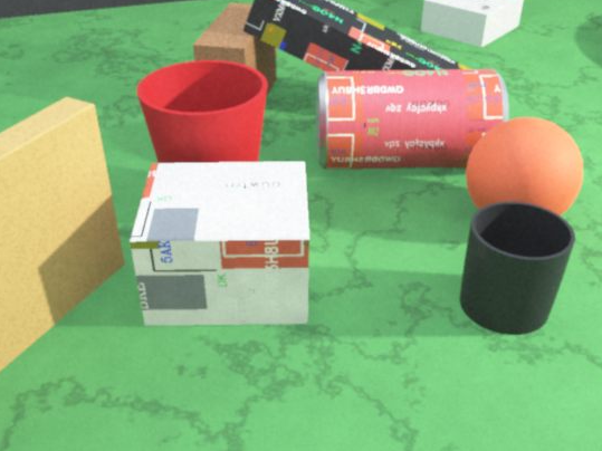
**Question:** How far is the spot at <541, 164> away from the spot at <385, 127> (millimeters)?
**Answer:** 103

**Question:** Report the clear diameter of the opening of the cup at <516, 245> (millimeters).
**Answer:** 46

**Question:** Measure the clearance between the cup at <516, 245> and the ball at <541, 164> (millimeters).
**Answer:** 27

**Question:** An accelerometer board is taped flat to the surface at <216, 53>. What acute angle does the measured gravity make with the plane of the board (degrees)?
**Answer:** 1

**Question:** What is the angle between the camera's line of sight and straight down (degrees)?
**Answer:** 55

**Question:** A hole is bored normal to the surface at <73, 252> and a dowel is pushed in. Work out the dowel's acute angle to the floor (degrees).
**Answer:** 0

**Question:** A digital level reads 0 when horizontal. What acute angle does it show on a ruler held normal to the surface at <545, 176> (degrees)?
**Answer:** 27

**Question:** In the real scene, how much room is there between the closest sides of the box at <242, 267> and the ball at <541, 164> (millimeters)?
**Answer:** 102

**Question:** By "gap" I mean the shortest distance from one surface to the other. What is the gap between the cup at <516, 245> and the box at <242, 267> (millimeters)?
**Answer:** 82

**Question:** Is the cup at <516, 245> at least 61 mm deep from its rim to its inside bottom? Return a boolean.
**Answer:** False

